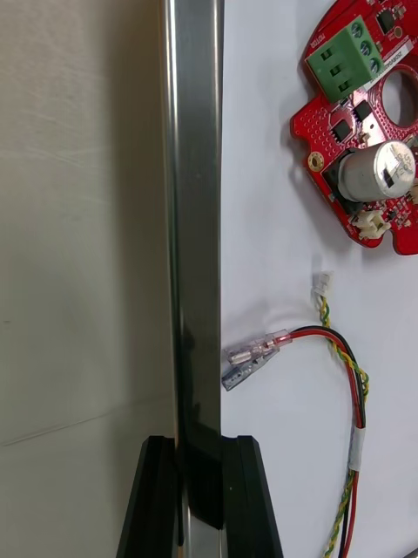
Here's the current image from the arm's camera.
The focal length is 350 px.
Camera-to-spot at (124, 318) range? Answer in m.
0.125 metres.
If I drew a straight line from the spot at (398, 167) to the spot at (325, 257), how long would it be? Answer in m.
0.045 metres.
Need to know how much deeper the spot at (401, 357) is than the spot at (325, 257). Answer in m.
0.033 metres.
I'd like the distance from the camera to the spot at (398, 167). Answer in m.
0.130 metres.
